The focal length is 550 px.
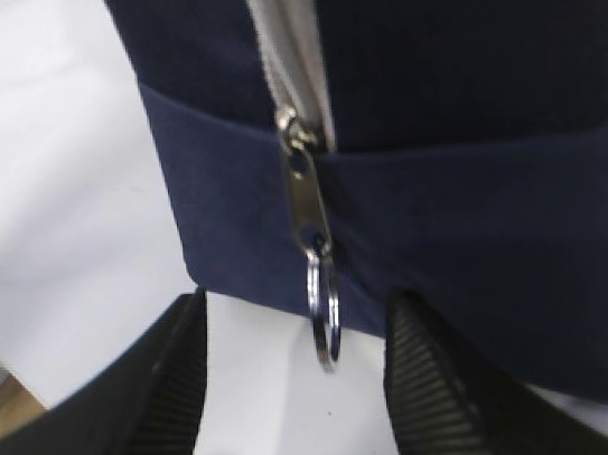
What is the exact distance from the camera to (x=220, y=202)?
0.141 m

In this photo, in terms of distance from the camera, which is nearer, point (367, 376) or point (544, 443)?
point (544, 443)

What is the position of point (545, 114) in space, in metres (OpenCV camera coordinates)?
(0.039, -0.018, 0.090)

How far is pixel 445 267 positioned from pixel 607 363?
4.6 centimetres

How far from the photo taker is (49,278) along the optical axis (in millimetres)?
237

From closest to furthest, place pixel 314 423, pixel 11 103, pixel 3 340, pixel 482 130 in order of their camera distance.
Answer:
pixel 482 130, pixel 314 423, pixel 3 340, pixel 11 103

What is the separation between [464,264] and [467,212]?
0.017 metres

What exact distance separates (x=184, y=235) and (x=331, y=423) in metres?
0.072

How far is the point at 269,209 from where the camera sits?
0.133m

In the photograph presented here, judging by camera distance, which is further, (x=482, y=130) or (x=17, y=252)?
(x=17, y=252)

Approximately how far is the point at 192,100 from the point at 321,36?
0.047m

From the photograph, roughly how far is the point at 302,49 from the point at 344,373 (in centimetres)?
12.0

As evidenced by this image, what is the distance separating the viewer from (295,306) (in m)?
0.182

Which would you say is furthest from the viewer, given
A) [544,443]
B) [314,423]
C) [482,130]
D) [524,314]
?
[314,423]

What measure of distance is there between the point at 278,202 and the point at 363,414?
75 millimetres

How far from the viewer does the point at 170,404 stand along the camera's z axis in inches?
3.57

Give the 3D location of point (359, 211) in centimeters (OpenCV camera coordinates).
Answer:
(1.2, -0.3, 11.7)

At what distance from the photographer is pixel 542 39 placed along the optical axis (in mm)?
79

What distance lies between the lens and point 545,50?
0.081 meters

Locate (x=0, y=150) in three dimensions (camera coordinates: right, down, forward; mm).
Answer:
(-179, -46, 324)

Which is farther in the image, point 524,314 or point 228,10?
point 524,314

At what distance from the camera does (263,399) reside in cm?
17.6

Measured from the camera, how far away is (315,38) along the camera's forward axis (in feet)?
0.258
